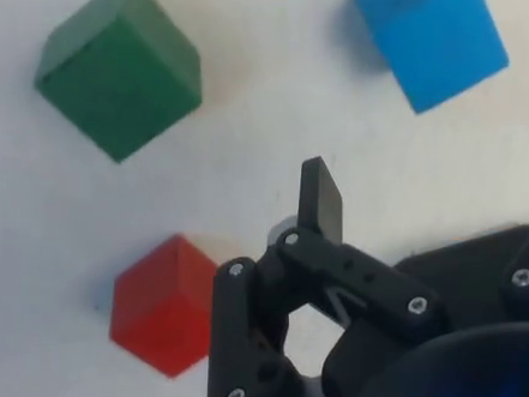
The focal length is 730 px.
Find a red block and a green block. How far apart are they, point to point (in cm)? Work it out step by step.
Red block: pixel (163, 305), depth ~ 38.3 cm
Green block: pixel (120, 64), depth ~ 30.0 cm
Difference in the image plane ~ 10.7 cm
Depth difference = 38.3 - 30.0 = 8.3 cm
Distance = sqrt(difference in the image plane**2 + depth difference**2) = sqrt(10.7**2 + 8.3**2) = 13.5 cm
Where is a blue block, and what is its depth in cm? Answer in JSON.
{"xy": [432, 20], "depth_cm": 31.4}
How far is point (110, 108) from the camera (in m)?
0.31
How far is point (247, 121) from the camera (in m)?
0.38
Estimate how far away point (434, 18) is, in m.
0.31
